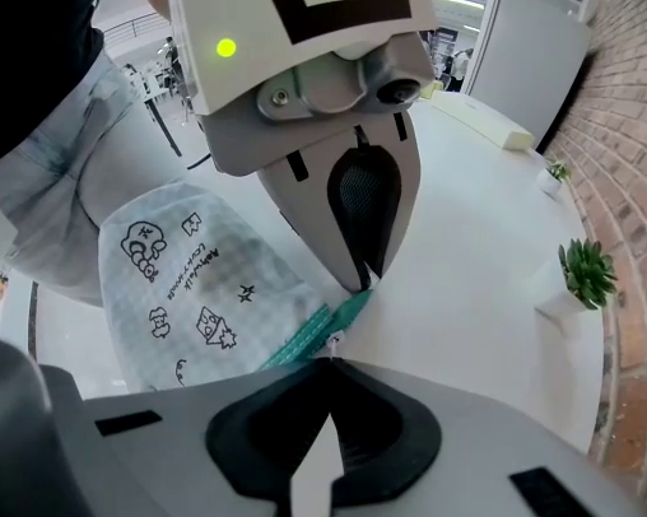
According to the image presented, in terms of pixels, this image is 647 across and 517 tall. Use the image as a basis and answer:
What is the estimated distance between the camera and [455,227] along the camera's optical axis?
0.629 ft

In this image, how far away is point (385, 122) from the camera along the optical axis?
10.7 centimetres

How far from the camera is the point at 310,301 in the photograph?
12.0 cm

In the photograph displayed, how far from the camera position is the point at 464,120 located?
1.480ft

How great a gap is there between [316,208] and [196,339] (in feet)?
0.366

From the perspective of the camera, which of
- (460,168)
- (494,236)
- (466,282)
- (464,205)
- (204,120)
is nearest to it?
(204,120)

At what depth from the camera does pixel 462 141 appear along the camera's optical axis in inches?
13.97

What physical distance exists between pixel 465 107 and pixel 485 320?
68.9cm

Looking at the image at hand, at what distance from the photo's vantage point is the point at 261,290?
0.387 ft

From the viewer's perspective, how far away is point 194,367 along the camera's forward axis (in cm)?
9.8

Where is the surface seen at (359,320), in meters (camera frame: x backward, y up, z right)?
(-0.136, -0.046, 0.027)

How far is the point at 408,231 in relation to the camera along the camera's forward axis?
18.6 centimetres

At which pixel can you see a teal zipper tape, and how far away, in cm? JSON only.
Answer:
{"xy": [310, 334], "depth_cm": 11.1}

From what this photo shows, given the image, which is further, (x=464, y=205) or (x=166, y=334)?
(x=464, y=205)

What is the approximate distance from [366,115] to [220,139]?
82 millimetres

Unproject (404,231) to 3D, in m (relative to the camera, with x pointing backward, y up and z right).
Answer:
(-0.135, 0.021, 0.060)

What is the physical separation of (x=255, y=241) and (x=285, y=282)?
0.120 ft

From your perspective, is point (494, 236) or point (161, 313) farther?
point (494, 236)
